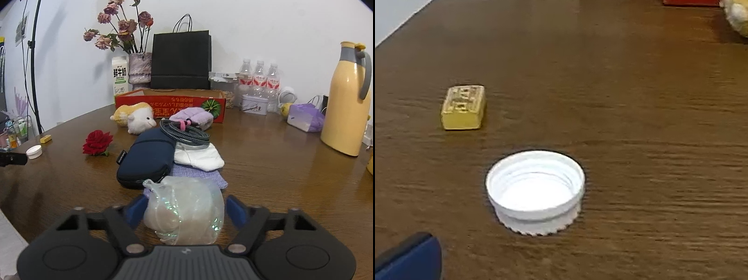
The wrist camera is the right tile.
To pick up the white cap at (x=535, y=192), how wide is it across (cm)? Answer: 4.0 cm
